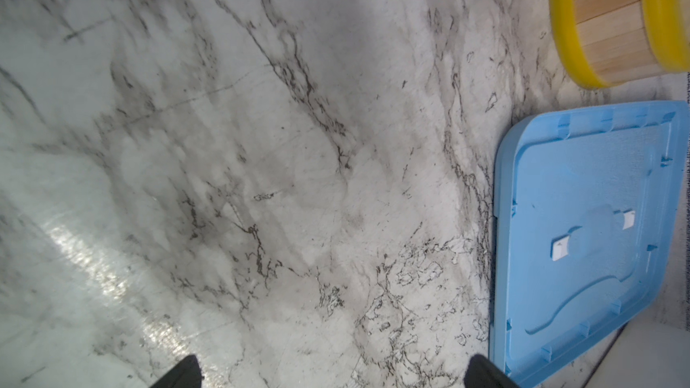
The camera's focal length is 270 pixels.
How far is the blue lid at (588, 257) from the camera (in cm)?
27.8
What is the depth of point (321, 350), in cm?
18.0
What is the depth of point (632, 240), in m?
0.339
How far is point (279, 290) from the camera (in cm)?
16.1
